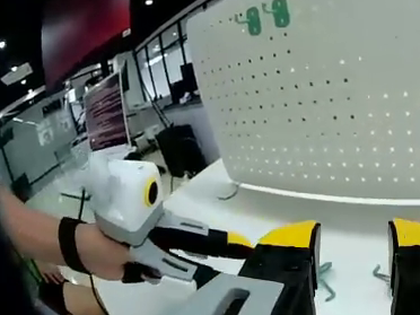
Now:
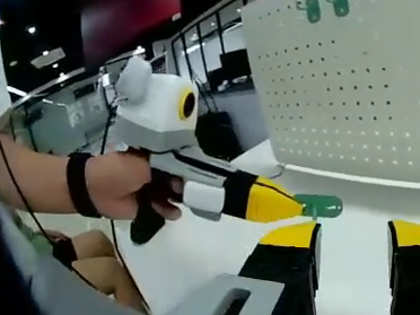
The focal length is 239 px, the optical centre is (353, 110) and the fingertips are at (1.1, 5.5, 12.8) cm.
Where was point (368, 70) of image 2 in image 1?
[328, 82]
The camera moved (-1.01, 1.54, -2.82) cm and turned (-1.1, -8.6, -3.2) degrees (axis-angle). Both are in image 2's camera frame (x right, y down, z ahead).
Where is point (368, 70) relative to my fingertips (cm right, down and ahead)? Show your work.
Same point in image 1: (328, 82)
Lens distortion: small
With the camera's turn undone = (328, 82) rotated by (1.1, 8.6, 3.2) degrees = (366, 77)
Shift in y = 77 - 70 = 7 px, too small to triangulate
Depth by eye ~ 36.1 cm
Right of the camera ~ 2.2 cm
Down from the camera ~ -6.2 cm
From the fingertips = (right, down, depth) - fingertips = (2.2, -6.2, 36.1) - (1.1, 5.5, 12.8) = (1.1, -11.7, 23.3) cm
Between the fingers? no
